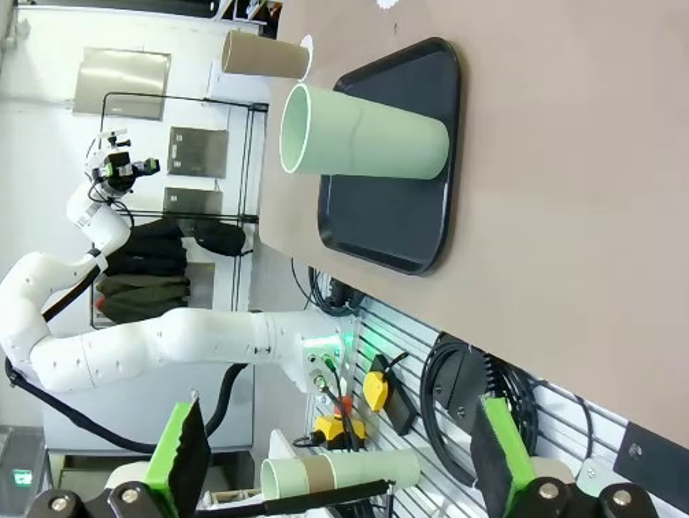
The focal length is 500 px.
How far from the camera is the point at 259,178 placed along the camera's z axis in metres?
4.45

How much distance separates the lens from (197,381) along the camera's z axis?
14.397 ft

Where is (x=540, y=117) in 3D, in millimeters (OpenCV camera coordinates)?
(165, -119, 384)

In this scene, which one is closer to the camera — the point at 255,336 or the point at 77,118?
the point at 255,336

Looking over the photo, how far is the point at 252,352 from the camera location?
3.200 feet

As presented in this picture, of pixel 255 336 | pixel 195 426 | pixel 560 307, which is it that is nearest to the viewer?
pixel 195 426

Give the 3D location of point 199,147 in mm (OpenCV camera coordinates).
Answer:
(-1281, -996, 4208)

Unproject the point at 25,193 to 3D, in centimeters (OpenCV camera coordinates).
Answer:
(-273.3, -57.9, 363.4)

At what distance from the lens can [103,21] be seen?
3724 mm

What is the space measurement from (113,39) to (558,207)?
4.50 metres

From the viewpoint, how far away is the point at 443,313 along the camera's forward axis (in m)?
0.51

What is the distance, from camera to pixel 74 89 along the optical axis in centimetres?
370.3

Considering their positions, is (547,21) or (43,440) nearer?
(547,21)

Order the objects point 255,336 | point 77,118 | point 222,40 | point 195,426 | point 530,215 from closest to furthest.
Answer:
point 195,426 → point 530,215 → point 255,336 → point 77,118 → point 222,40

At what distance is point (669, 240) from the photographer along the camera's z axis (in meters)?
0.28

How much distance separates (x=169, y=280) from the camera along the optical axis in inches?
156.06

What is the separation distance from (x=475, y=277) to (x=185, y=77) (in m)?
4.26

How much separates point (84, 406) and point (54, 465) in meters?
0.87

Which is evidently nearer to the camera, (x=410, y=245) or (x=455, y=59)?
(x=455, y=59)

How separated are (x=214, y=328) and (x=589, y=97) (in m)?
0.78

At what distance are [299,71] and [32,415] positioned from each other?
440.9 centimetres

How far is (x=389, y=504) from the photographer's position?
0.72 m

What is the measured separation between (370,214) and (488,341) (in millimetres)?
276
